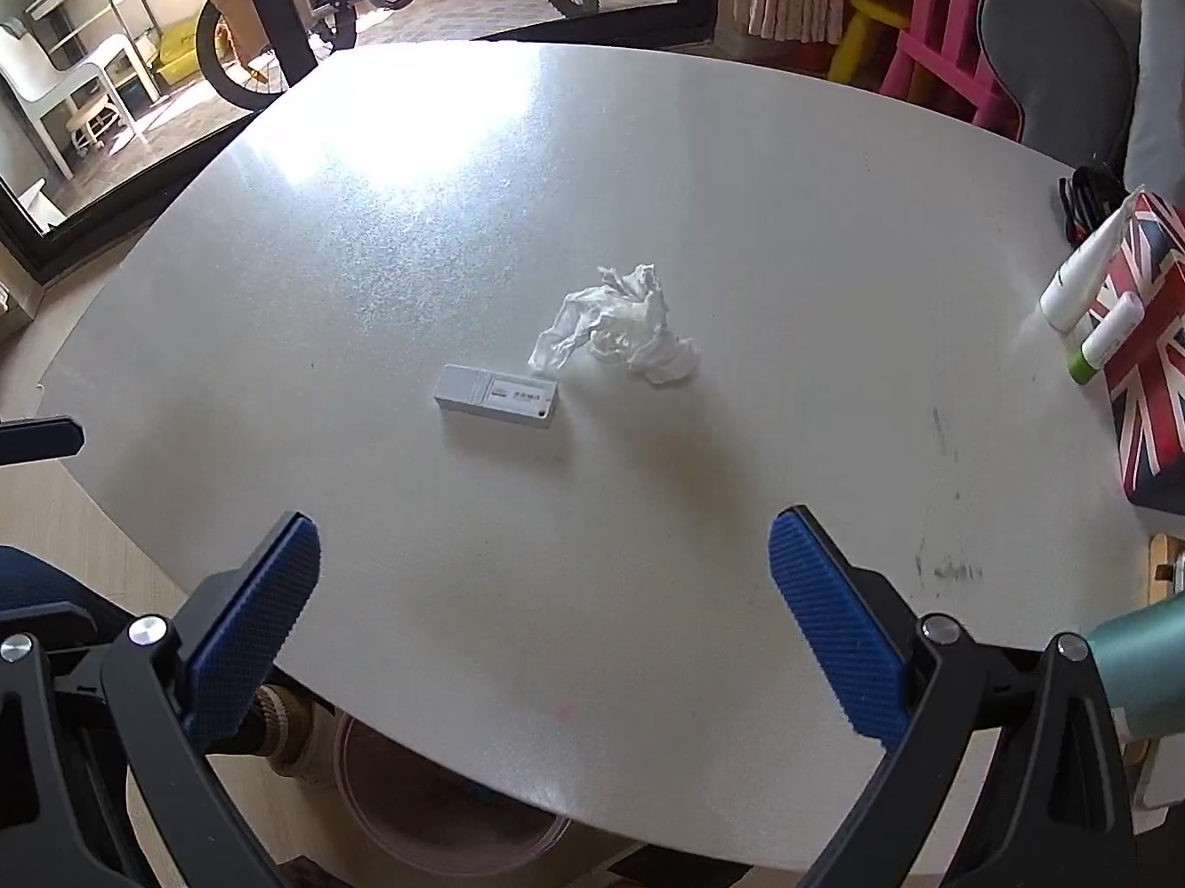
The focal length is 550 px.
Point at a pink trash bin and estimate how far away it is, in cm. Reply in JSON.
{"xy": [443, 823], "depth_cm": 40.6}
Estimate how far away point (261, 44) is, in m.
1.218
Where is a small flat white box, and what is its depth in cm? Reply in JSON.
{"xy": [496, 395], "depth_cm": 25.2}
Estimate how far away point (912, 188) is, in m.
0.306
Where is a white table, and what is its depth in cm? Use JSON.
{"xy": [718, 499], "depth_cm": 21.9}
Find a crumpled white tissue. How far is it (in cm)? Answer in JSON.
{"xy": [619, 325], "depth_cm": 24.3}
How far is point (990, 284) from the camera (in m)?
0.254
